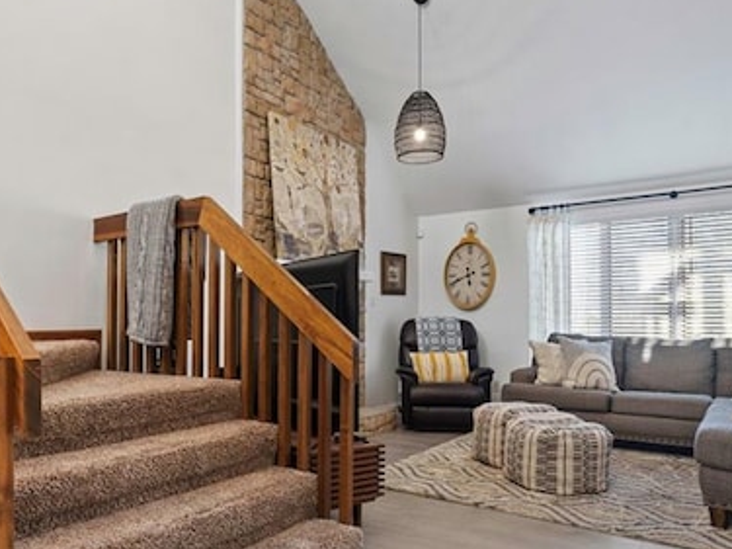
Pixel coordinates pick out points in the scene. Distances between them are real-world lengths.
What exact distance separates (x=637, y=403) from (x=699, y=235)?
1745mm

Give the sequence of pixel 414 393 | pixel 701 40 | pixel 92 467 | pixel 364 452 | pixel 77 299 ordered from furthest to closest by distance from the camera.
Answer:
pixel 414 393 → pixel 701 40 → pixel 77 299 → pixel 364 452 → pixel 92 467

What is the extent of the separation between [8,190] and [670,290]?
17.6 feet

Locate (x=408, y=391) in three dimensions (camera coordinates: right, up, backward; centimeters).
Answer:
(41, -114, -558)

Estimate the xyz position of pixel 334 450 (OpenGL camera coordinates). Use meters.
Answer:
(-0.14, -0.78, -2.52)

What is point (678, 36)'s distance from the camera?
4406 millimetres

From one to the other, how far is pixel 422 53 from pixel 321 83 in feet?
3.04

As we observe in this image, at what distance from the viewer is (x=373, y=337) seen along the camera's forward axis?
5909 millimetres

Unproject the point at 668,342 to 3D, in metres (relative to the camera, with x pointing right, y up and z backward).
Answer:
(2.66, -0.61, -5.23)

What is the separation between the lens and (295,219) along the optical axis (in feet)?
15.5

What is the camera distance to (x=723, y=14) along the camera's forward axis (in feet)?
13.8

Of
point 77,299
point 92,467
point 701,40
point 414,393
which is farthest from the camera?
point 414,393

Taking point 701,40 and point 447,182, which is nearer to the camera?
point 701,40

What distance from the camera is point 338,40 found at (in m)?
5.24

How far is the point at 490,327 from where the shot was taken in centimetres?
631

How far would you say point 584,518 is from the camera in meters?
3.04

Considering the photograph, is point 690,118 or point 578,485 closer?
point 578,485

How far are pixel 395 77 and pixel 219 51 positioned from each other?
71.7 inches

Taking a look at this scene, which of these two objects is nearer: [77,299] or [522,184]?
[77,299]

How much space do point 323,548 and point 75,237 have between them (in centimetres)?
218

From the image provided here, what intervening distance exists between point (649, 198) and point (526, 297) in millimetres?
1473

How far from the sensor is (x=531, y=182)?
19.4ft

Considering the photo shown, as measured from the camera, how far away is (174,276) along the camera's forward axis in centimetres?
292
